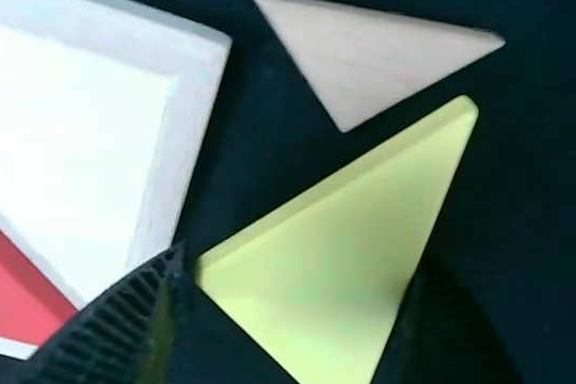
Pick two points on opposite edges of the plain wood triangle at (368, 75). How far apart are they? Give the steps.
Actual size ≈ 2.5 cm
Opposite edges: (359, 124), (380, 11)
Size in pixels = √((380 − 359)² + (124 − 11)²) = 115 px
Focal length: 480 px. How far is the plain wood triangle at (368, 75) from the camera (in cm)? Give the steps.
Distance from the camera = focal length × actual size ÷ size in pixels = 480 × 2.5 ÷ 115 = 10.4 cm
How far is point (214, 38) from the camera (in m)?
0.106
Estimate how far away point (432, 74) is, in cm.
10.6
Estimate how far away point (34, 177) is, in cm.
13.2
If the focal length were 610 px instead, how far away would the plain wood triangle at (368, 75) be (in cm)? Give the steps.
Distance from the camera = focal length × actual size ÷ size in pixels = 610 × 2.5 ÷ 115 = 13.3 cm
